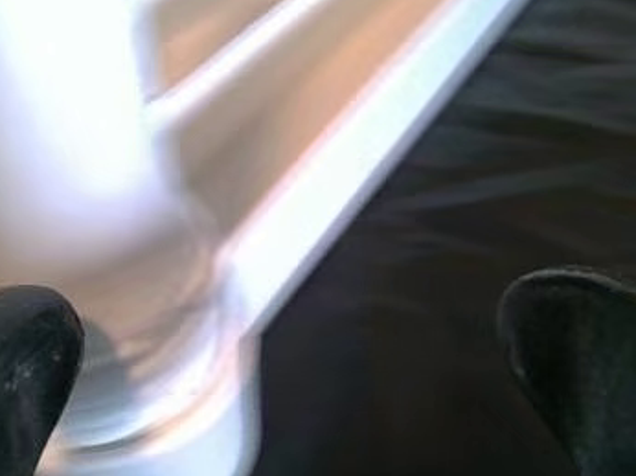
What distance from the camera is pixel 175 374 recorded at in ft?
0.424

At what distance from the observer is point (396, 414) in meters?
0.163

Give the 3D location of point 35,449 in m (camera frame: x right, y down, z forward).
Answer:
(-0.032, 0.024, 0.082)

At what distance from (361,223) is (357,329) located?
0.132 ft

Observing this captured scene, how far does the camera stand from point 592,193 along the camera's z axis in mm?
223

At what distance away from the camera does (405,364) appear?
0.175 m

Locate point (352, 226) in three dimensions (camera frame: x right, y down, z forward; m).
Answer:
(0.009, -0.003, 0.212)

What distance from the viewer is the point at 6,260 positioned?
0.116 m

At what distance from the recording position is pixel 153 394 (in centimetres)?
12.6

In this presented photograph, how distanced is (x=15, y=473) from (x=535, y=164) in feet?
0.628

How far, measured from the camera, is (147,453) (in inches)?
4.93

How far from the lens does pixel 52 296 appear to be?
9.1 centimetres

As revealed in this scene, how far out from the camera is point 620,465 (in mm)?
81

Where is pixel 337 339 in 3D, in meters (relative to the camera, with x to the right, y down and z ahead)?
(0.004, 0.024, 0.180)

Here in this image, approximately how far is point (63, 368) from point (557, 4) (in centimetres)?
28.3

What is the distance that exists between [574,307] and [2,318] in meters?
0.065
